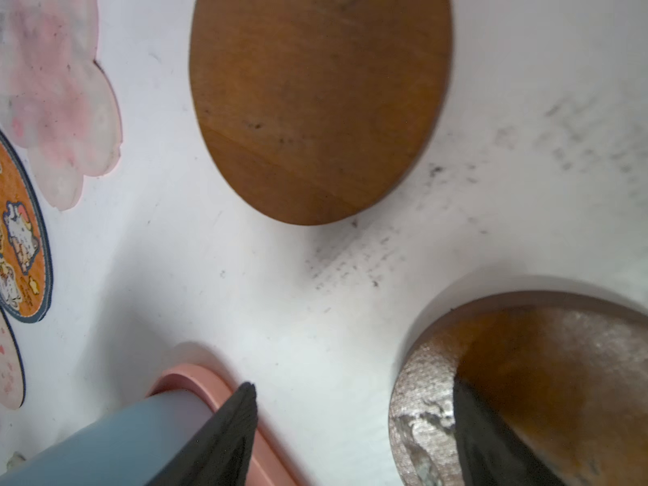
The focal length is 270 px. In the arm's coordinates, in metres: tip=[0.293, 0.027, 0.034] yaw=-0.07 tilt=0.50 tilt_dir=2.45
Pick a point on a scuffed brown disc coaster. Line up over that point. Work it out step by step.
Scuffed brown disc coaster: at (613, 397)
Going straight down, the gripper lands at: (380, 353)
Offset right in the picture ~ 0.074 m
Offset up in the picture ~ 0.011 m, after correcting for the viewing angle (in raw pixels, the point is below the landing spot)
Picture right, in the arm's axes = (cos(yaw), sin(yaw)) = (cos(-0.07), sin(-0.07)) = (0.998, -0.070)
Picture up, in the arm's axes = (-sin(yaw), cos(yaw)) = (0.070, 0.998)
Move = offset right * picture right + offset up * picture up = 0.074 * (0.998, -0.070) + 0.011 * (0.070, 0.998) = (0.075, 0.006) m
New position = tip + move = (0.293, 0.027) + (0.075, 0.006) = (0.368, 0.033) m
Length of the move = sqrt(0.075**2 + 0.006**2) = 0.075 m
Lined up before moving (within 0.02 m)? 0.075 >= 0.02, so no
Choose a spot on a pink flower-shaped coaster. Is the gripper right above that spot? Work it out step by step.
Pink flower-shaped coaster: at (54, 98)
Going straight down, the gripper lands at: (380, 353)
Offset right in the picture ~ -0.225 m
Offset up in the picture ~ 0.120 m
Picture right, in the arm's axes = (cos(yaw), sin(yaw)) = (cos(-0.07), sin(-0.07)) = (0.998, -0.070)
Picture up, in the arm's axes = (-sin(yaw), cos(yaw)) = (0.070, 0.998)
Move = offset right * picture right + offset up * picture up = -0.225 * (0.998, -0.070) + 0.120 * (0.070, 0.998) = (-0.216, 0.136) m
New position = tip + move = (0.293, 0.027) + (-0.216, 0.136) = (0.077, 0.163) m
Length of the move = sqrt((-0.216)**2 + 0.136**2) = 0.255 m
Lined up (within 0.02 m)? 0.255 >= 0.02, so no
